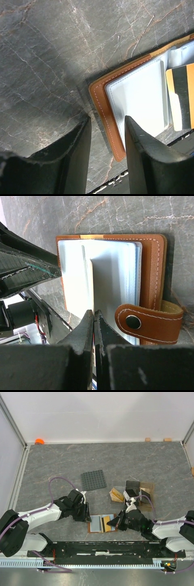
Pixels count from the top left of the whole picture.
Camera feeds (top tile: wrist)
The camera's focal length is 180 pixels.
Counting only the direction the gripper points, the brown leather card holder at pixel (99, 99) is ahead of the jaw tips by 0.008 m.
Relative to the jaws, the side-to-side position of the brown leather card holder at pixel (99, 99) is 0.006 m to the left.
